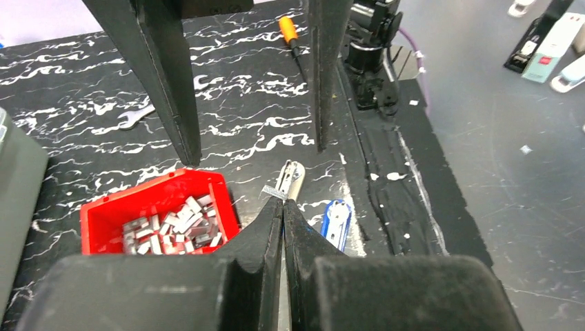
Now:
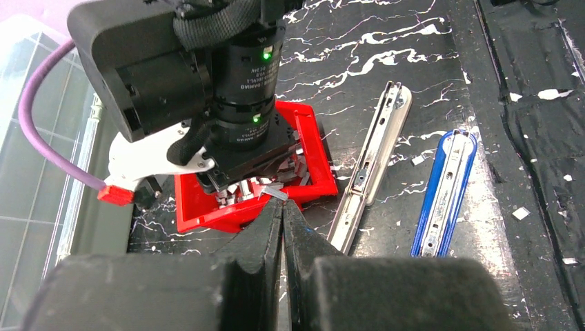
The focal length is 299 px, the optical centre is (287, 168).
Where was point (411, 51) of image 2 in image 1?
[304, 135]
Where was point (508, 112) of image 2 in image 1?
[370, 187]
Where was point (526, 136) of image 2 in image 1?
[381, 206]
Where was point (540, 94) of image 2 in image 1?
[388, 176]
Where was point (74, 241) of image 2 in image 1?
out of view
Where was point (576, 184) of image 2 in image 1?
[411, 240]
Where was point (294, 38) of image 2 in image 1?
[209, 113]
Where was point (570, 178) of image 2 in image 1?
[408, 236]
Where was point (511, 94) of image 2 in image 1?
[371, 174]
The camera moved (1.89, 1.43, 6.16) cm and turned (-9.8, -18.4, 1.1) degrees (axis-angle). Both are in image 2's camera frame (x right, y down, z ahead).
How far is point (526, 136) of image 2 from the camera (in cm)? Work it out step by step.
Same point in image 1: (381, 206)
Lens distortion: small
Without the rotation = (381, 206) rotated by (9.8, 18.4, -1.1) degrees = (502, 153)
Shift in x = 502 - 526 = -24 px
Pixels from centre = 502 - 287 = 215 px
Depth = (focal length × move right - pixels from centre × move ahead) / shift = (299 × 1.89 - 215 × 6.16) / (-24) = (565.11 - 1324.4) / (-24) = -759.29 / (-24) = 31.6 cm
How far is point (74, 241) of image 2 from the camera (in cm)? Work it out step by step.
Same point in image 1: out of view, so can't triangulate
Depth by eye ≈ 36.3 cm
